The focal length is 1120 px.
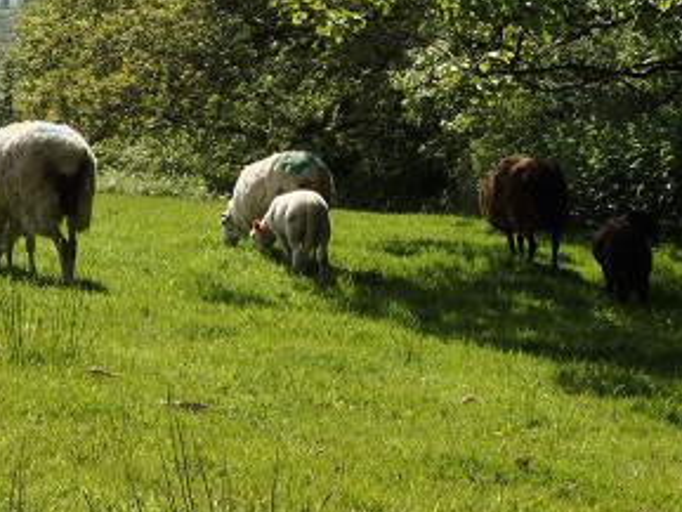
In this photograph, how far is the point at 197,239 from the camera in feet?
65.7

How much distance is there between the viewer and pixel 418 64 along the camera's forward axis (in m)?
20.6

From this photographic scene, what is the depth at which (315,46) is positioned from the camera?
31.4m

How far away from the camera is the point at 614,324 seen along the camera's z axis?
16062mm

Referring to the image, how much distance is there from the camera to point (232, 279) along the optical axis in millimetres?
16392

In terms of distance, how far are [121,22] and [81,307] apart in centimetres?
2096

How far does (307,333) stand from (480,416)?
3414mm

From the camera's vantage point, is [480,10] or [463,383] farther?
[480,10]

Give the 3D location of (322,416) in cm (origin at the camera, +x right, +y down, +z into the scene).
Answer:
(-17, 144, 1020)

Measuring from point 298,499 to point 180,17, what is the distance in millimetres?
25370

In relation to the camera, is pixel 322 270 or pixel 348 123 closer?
pixel 322 270

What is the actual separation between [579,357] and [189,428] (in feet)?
22.7

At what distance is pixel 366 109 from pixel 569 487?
2365cm

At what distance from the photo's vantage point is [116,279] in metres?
15.4

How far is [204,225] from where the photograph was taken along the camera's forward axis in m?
22.1

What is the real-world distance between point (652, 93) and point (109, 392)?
15436 mm

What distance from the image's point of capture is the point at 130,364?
10744 mm

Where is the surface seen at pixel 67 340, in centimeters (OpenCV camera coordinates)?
(-263, 81, 1073)

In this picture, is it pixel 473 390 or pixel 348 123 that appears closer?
pixel 473 390

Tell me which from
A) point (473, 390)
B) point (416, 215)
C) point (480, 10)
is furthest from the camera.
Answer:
point (416, 215)

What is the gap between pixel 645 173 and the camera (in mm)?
22446

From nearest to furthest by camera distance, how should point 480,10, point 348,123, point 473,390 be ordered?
point 473,390, point 480,10, point 348,123

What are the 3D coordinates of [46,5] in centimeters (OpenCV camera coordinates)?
(-1059, -897, 3922)
